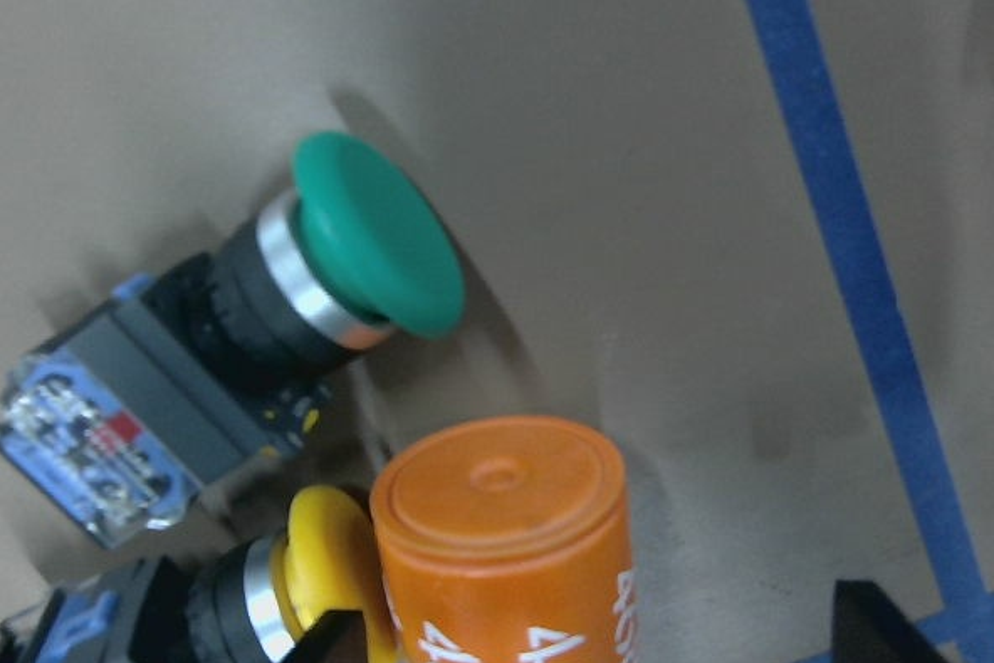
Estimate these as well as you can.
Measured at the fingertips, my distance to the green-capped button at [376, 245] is 8.7 cm.
